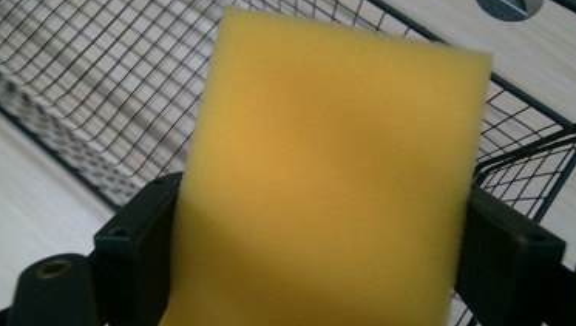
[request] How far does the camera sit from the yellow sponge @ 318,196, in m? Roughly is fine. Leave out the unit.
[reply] 0.08
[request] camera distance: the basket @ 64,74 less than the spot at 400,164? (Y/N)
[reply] N
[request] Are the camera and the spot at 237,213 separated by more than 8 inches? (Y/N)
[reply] N
